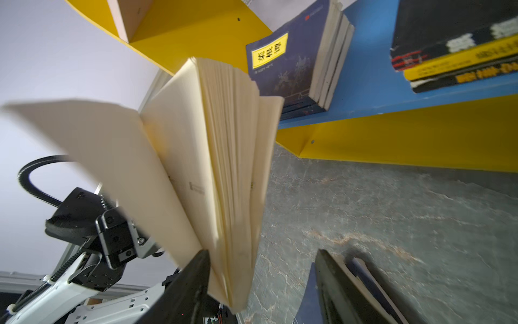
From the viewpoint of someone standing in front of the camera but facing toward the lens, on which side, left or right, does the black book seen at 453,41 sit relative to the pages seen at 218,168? left
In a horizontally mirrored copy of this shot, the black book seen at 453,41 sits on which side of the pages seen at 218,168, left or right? left
